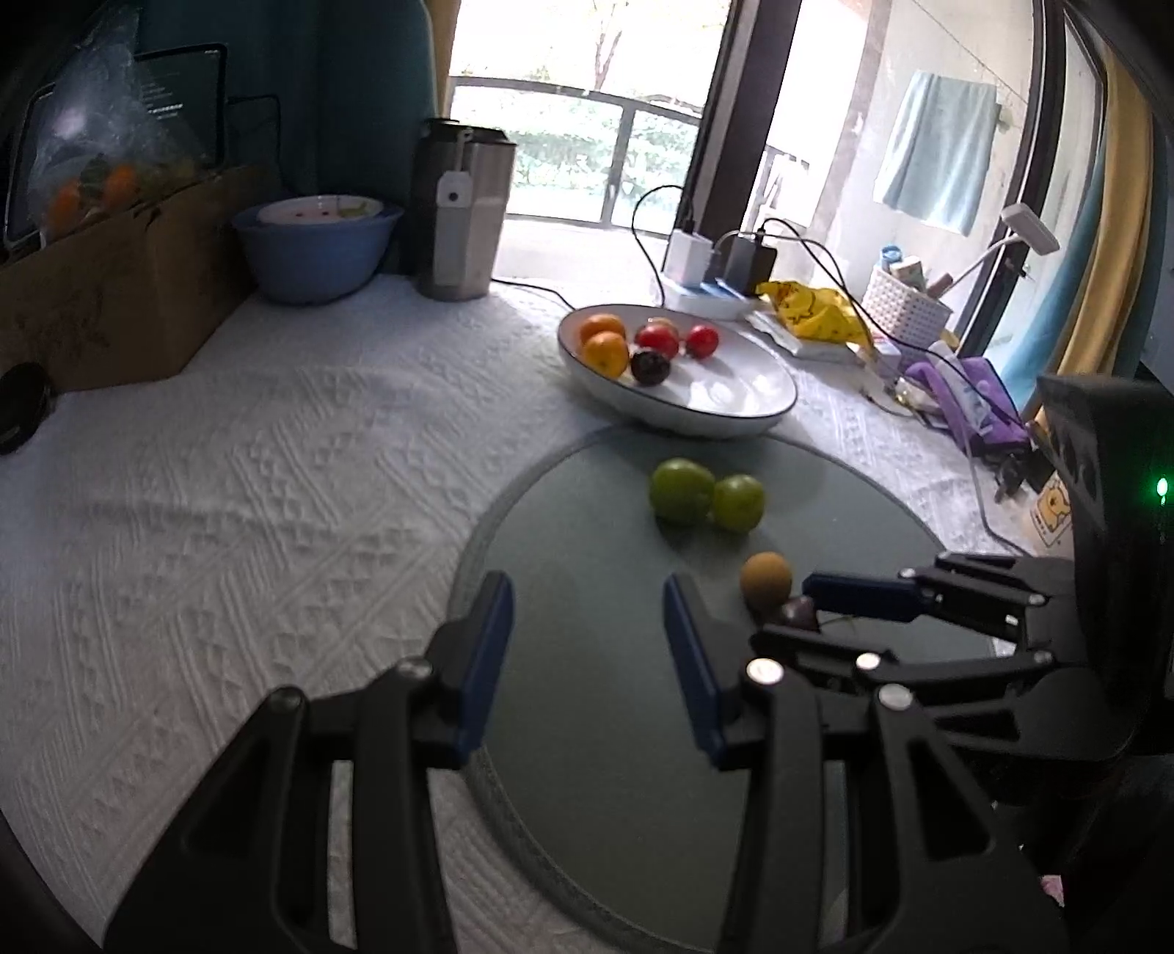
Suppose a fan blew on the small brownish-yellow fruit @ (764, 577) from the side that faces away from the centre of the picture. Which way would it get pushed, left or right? left
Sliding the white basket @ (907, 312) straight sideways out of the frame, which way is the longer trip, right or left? left
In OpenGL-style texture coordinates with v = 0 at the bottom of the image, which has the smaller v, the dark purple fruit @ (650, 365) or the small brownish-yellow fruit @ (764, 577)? the small brownish-yellow fruit
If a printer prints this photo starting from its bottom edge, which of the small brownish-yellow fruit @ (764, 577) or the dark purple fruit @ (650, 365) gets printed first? the small brownish-yellow fruit
